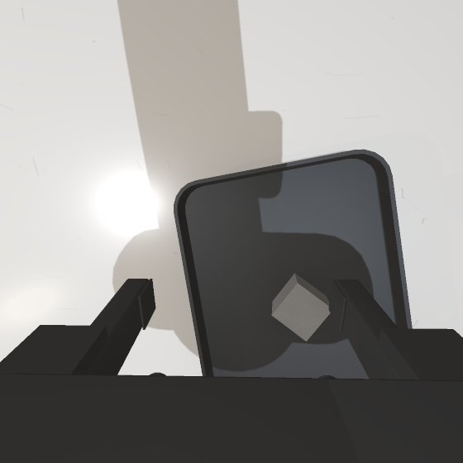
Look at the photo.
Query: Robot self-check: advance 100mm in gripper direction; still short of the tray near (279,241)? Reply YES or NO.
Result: NO.
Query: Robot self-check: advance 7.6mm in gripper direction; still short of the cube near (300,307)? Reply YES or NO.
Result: YES.
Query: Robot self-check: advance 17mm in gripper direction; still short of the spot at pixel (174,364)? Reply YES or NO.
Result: YES.
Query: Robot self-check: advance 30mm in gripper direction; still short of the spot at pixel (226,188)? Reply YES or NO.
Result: YES.
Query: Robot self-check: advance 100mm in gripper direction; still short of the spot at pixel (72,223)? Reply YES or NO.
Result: NO.
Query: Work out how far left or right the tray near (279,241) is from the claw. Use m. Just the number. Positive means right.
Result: +0.024
